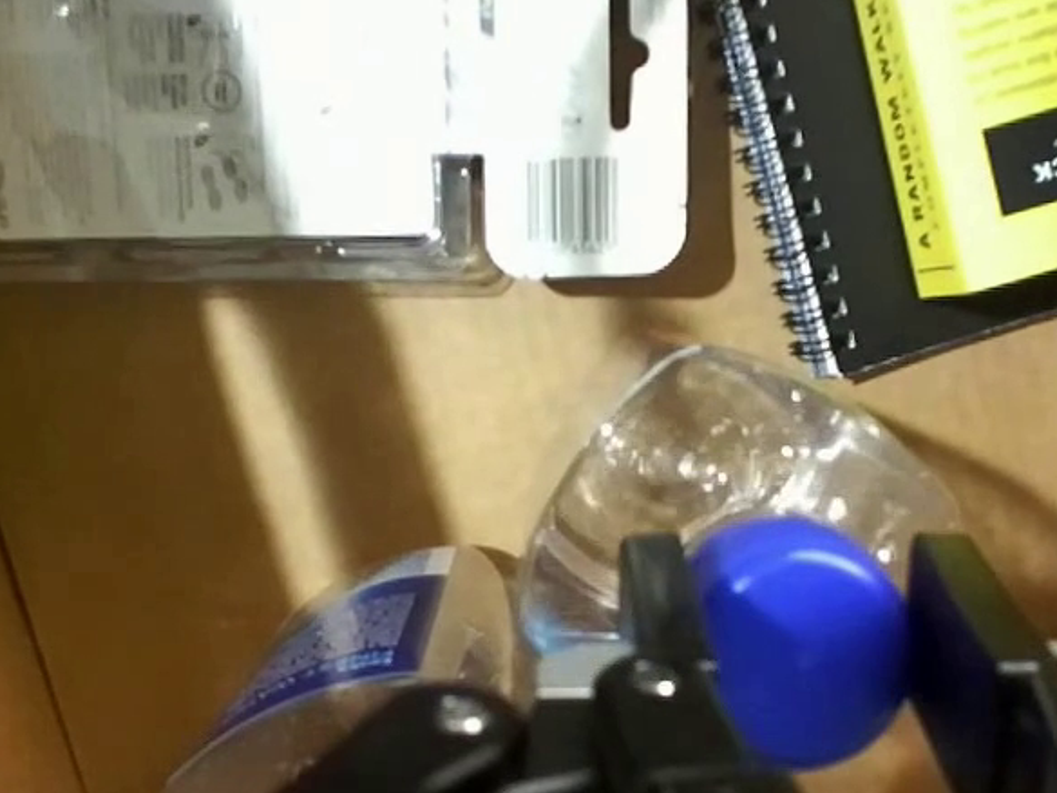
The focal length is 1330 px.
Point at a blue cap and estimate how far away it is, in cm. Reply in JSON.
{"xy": [799, 596], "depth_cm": 16.3}
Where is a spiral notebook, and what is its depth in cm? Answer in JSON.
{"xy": [862, 324], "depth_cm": 32.6}
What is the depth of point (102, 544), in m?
0.340
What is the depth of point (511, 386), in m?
0.337
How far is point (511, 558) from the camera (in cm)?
34.3
